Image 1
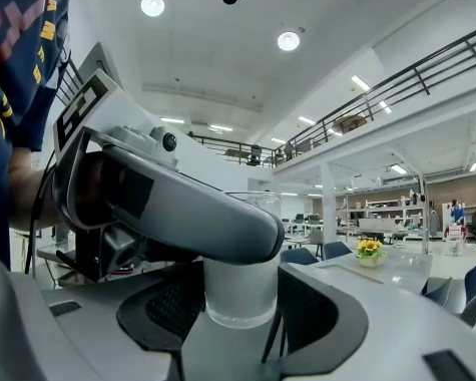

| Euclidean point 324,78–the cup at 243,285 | 17.8 feet. |
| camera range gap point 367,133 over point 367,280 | 6.0 feet. |
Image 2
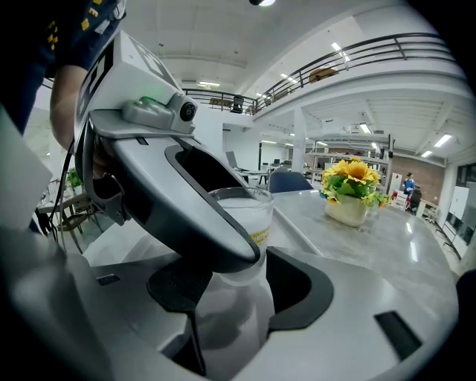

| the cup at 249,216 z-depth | 0.3 feet. |
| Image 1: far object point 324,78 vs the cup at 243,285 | Point 324,78. |
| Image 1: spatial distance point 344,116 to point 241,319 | 15.2 feet. |
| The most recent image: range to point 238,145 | 16.0 feet. |
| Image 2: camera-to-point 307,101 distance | 6.6 feet. |
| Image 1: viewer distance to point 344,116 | 10.6 feet. |
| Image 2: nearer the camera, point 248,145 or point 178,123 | Point 178,123. |
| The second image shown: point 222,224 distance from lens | 0.2 feet. |
